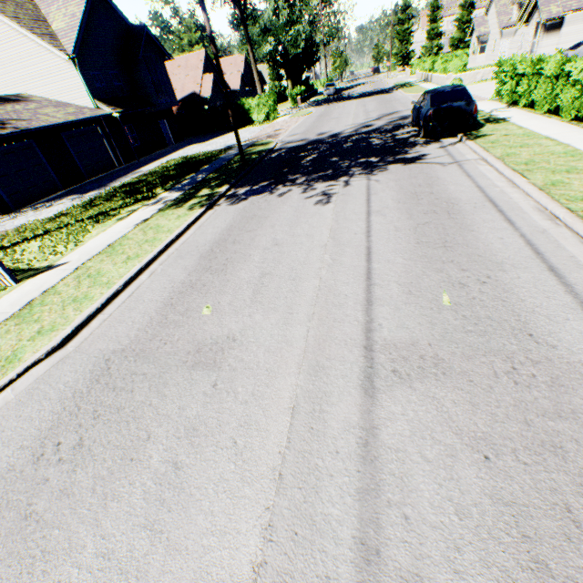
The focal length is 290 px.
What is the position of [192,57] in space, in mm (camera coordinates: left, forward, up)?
(11952, 35250, 28255)

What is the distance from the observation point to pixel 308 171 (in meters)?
11.6

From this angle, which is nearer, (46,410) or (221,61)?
(46,410)

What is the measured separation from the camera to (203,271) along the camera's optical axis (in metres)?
6.44

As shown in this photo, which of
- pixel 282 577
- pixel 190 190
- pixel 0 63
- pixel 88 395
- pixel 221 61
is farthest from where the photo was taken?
pixel 221 61

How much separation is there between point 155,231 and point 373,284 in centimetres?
697

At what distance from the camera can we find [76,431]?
362cm

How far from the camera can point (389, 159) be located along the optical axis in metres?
10.8

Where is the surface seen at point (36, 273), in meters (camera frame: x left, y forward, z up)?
(6.86, 7.86, 0.48)

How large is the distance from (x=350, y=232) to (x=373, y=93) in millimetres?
37011

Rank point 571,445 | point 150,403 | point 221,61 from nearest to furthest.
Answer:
1. point 571,445
2. point 150,403
3. point 221,61

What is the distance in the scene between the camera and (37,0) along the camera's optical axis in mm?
21969

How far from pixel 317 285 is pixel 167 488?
11.6ft

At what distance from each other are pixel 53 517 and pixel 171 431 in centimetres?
123

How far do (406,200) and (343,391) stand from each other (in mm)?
5889

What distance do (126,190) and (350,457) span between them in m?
16.4

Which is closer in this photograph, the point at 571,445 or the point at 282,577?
the point at 282,577

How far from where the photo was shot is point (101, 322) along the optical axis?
5.58 m

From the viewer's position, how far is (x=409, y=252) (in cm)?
553

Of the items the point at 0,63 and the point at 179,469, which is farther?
the point at 0,63

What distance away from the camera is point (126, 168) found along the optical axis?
72.2ft

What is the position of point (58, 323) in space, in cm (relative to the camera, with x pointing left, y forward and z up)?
(446, 559, -62)

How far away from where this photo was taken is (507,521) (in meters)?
2.24
